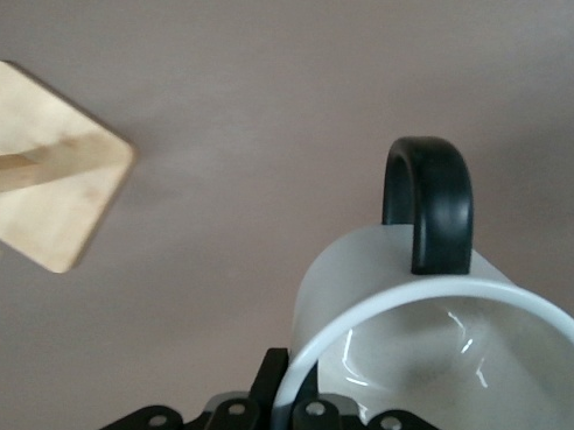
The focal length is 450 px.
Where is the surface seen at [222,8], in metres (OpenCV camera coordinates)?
(-0.059, -0.190, 0.422)

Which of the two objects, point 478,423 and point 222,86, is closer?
point 478,423

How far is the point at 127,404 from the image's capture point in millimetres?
520

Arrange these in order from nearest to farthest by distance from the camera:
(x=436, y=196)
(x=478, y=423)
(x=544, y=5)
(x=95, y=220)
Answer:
1. (x=436, y=196)
2. (x=478, y=423)
3. (x=544, y=5)
4. (x=95, y=220)

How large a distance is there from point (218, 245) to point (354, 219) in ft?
0.46

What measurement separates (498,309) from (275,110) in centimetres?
31.4

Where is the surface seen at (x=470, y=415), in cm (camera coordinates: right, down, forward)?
(7.2, 7.9, 17.2)

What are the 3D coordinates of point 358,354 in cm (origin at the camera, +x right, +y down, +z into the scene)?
(3.1, 6.0, 19.2)

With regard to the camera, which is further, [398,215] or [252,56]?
[252,56]

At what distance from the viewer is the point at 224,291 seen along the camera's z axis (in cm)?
47.9

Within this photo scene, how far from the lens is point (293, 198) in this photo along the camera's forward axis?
1.479 feet

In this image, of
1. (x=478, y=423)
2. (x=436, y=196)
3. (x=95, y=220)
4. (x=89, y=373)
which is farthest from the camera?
(x=89, y=373)

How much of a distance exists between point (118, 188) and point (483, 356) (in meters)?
0.39

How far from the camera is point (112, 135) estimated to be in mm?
448

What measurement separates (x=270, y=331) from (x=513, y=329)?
0.35m

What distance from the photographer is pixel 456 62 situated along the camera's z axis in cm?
40.8

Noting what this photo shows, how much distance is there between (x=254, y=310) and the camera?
1.574 feet

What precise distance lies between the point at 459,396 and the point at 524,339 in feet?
0.13

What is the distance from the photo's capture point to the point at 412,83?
1.365ft

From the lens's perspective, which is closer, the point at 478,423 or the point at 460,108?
the point at 478,423

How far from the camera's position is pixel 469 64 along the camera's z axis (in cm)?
40.7

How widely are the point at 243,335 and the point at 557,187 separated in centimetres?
35.2

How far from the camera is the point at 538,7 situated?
0.39 meters
